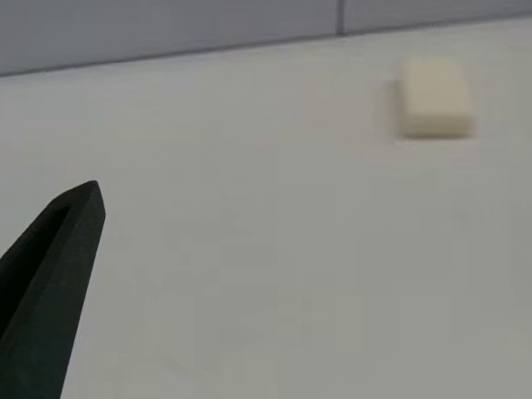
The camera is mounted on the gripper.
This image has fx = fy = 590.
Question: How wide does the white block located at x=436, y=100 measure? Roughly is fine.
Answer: Best guess: 6 centimetres.

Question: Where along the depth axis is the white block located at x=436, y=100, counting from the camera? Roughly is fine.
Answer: Roughly 50 centimetres from the viewpoint.

